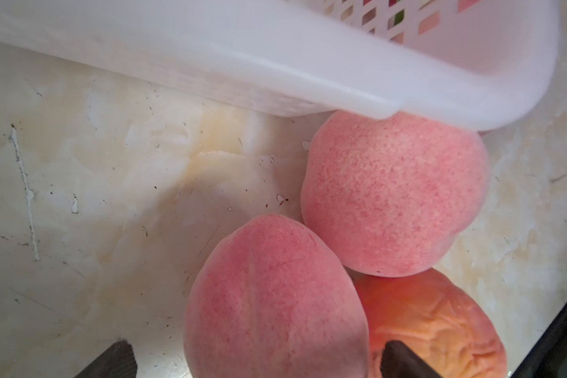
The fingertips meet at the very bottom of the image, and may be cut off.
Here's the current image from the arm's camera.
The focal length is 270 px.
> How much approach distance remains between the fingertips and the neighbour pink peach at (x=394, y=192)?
around 2.9 cm
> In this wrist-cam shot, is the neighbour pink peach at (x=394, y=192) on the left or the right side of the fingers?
right
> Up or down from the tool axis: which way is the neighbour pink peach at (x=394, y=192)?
up
